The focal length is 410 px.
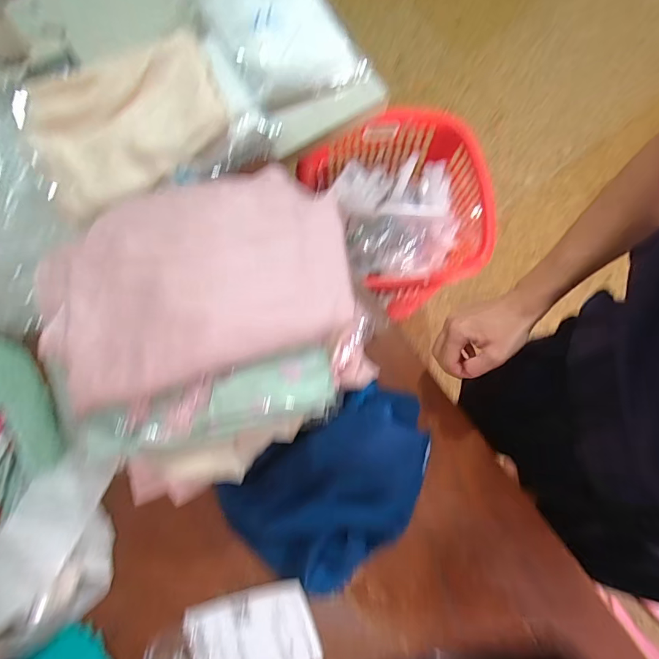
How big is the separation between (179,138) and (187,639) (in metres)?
0.657

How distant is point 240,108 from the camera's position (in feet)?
2.234

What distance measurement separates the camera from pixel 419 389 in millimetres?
591

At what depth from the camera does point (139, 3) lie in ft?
2.679

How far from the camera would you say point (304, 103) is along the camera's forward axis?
72.8cm

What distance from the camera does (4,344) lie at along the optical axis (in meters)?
0.552

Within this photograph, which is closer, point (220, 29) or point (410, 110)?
point (220, 29)

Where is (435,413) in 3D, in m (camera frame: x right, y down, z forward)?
(0.149, 0.117, 0.581)

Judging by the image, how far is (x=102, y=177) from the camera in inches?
23.02

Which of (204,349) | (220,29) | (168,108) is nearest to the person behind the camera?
(204,349)

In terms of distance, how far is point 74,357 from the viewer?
386 mm

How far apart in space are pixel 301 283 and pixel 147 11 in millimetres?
787

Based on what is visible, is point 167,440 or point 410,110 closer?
point 167,440

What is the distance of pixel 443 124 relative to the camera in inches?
37.84

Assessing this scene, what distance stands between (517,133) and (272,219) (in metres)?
1.556

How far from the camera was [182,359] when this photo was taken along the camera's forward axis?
0.389 m

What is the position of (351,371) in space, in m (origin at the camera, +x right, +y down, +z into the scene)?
(0.030, 0.058, 0.569)

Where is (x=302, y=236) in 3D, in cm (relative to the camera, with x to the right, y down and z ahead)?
(-2.8, -9.8, 43.6)

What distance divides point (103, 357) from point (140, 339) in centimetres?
3.7

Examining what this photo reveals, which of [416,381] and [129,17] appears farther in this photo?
[129,17]

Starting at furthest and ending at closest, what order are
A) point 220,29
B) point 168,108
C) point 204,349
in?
point 220,29 > point 168,108 > point 204,349

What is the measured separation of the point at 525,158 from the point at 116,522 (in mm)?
1730

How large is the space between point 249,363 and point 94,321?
149 millimetres
